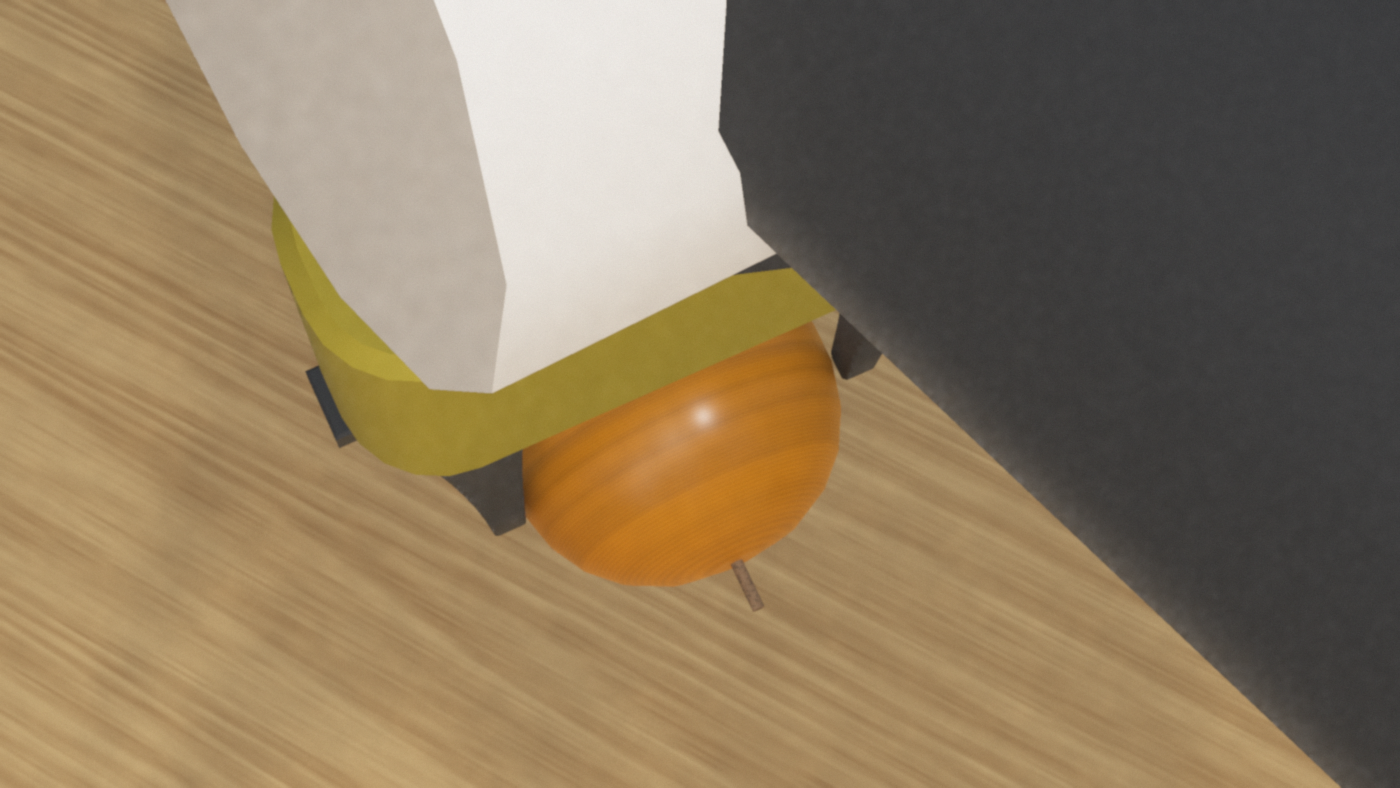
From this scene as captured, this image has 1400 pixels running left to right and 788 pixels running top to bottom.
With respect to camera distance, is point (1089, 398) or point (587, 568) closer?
point (1089, 398)

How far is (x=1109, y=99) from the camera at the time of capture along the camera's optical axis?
0.612ft

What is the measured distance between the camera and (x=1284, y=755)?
0.69 metres

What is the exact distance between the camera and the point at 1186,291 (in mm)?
183

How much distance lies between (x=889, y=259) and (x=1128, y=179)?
0.03m

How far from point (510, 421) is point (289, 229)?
49 millimetres

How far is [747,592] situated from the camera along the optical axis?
1.785 feet

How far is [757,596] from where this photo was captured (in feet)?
1.78

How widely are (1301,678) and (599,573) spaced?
0.36 metres

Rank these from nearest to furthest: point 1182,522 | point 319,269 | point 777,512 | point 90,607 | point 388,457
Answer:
point 1182,522 → point 319,269 → point 388,457 → point 777,512 → point 90,607

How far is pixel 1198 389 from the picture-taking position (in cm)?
18.4

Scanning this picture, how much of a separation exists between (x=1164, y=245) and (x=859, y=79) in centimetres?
2.9

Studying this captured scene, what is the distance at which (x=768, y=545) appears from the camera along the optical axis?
1.798ft

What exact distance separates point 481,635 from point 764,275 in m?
0.34

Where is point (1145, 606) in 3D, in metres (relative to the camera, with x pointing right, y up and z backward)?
(0.113, -0.054, -0.711)

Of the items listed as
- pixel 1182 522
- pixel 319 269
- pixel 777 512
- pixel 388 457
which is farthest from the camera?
pixel 777 512

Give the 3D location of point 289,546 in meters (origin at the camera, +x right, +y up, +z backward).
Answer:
(-0.105, -0.039, -0.721)

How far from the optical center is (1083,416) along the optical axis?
19.5cm

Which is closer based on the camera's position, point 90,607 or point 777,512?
point 777,512

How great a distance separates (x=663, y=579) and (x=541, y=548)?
0.18 meters

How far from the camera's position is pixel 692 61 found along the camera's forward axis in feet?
0.70

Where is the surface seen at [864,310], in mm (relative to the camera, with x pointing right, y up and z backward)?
(13, 7, -221)
